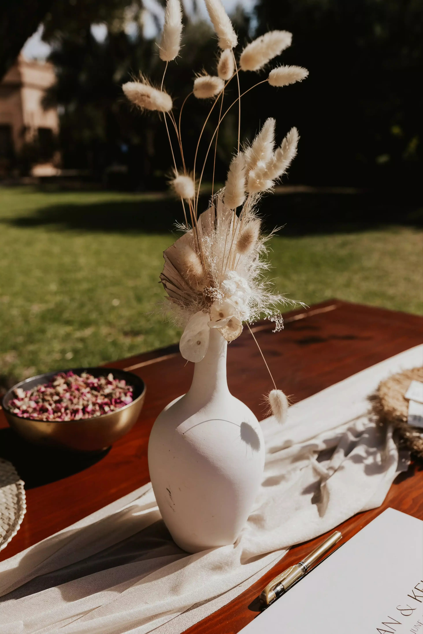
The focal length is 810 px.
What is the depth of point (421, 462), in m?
1.062
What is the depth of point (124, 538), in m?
0.929
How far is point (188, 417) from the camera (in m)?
0.836
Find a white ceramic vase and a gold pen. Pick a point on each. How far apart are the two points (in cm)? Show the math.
White ceramic vase: at (205, 458), depth: about 81.8 cm
Gold pen: at (296, 570), depth: about 83.8 cm
Difference across the image: about 15.3 cm
Depth difference = 83.8 - 81.8 = 2.0 cm
Distance = sqrt(difference across the image^2 + depth difference^2) = sqrt(15.3^2 + 2.0^2) = 15.4 cm
